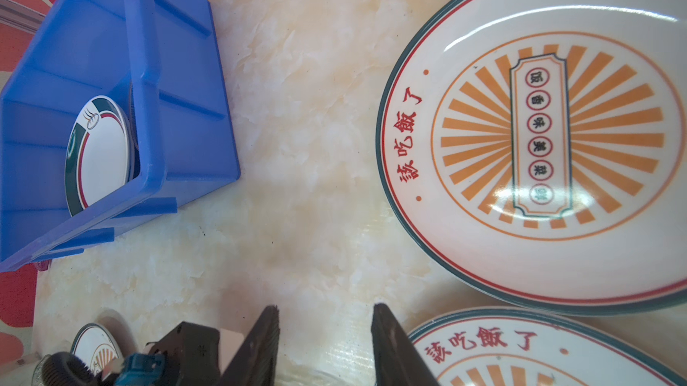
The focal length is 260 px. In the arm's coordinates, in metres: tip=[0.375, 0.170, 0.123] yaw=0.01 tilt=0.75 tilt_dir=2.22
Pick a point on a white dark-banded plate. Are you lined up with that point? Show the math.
White dark-banded plate: pixel (530, 126)
Where the gripper would land if lowered straight down: (394, 261)
Gap right in the picture ≈ 0.084 m
Gap up in the picture ≈ 0.082 m
Picture right, in the arm's axes = (cos(yaw), sin(yaw)) = (cos(0.01), sin(0.01)) = (1.000, 0.010)
Picture up, in the arm's axes = (-sin(yaw), cos(yaw)) = (-0.010, 1.000)
Move = gap right · picture right + gap up · picture up = 0.084 · (1.000, 0.010) + 0.082 · (-0.010, 1.000) = (0.083, 0.083) m
New position = tip + move = (0.375, 0.170) + (0.083, 0.083) = (0.458, 0.253) m
Distance to move = √(0.083² + 0.083²) = 0.117 m
Lined up (within 0.02 m)? 0.117 ≥ 0.02, so no
